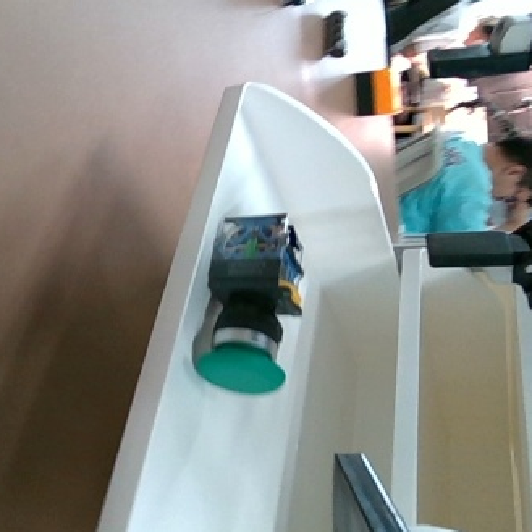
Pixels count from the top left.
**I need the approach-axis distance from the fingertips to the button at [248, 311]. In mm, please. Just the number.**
107

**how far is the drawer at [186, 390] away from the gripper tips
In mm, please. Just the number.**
104

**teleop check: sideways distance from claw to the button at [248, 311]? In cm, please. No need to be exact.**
right 3

